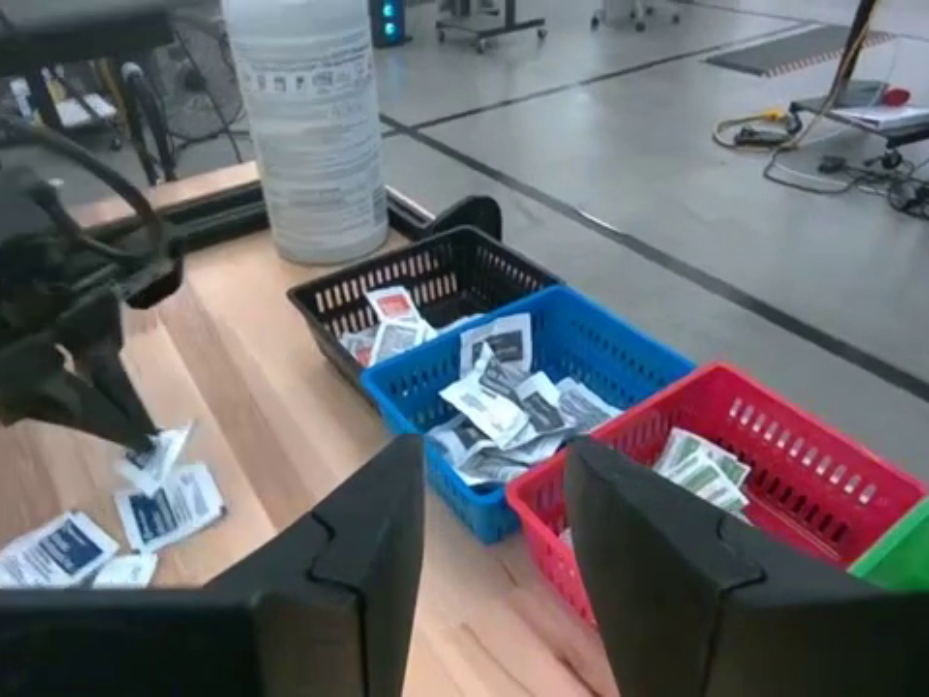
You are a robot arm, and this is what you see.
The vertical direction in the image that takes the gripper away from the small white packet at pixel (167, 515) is up.
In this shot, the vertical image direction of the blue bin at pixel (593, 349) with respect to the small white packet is up.
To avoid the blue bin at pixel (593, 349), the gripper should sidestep left.
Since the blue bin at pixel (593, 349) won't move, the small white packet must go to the right in the image to meet it.
